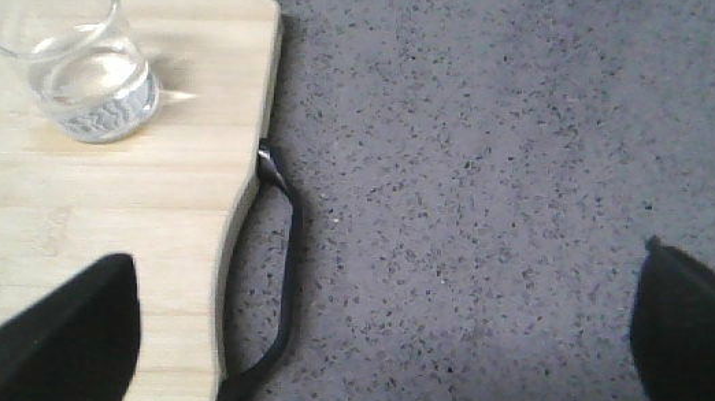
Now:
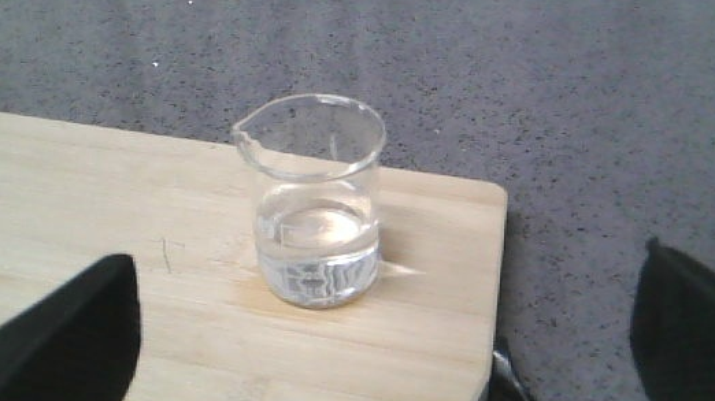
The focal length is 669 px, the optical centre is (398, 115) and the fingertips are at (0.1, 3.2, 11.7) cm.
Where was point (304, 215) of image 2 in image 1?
[78, 65]
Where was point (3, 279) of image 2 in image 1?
out of view
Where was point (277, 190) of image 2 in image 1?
[34, 61]
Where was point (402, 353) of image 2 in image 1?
[179, 168]
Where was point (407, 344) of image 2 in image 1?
[184, 159]
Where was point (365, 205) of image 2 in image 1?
[130, 46]
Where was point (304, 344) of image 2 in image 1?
[97, 174]
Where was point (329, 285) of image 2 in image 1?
[113, 121]
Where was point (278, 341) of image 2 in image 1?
[75, 175]
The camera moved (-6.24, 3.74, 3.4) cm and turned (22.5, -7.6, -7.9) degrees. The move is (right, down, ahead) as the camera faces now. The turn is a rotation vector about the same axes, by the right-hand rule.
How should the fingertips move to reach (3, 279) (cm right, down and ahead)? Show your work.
In image 1: out of view, so can't triangulate
Depth ≈ 24.2 cm
Right of the camera ≈ -14.1 cm
Down from the camera ≈ 5.9 cm
From the fingertips = (right, down, depth) - fingertips = (-14.1, 5.9, 24.2) - (0.1, 3.2, 11.7) = (-14.2, 2.7, 12.5) cm
Would closing now pinch that exact spot? no
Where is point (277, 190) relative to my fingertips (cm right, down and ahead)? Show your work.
In image 1: (34, 61)
Lens distortion: small
With the camera's turn undone = (34, 61) rotated by (-22.5, 7.6, 7.9) degrees = (125, 282)
Disparity in x = 125 - 277 = -152 px
Pixels from centre = 125 - 398 = -273 px
Depth = (focal length * move right - pixels from centre * move ahead) / disparity = (669 * (-6.24) - (-273) * 3.4) / (-152) = (-4174.56 - (-928.2)) / (-152) = -3246.36 / (-152) = 21.4 cm
Right of the camera = (x - centre x) * depth / focal length = (277 - 398) * 21.4 / 669 = -3.9 cm
Down from the camera = (y - centre y) * depth / focal length = (190 - 115) * 21.4 / 669 = 2.4 cm
From the fingertips = (right, down, depth) - fingertips = (-3.9, 2.4, 21.4) - (0.1, 3.2, 11.7) = (-4.0, -0.8, 9.7) cm
Would closing now pinch that exact spot? no
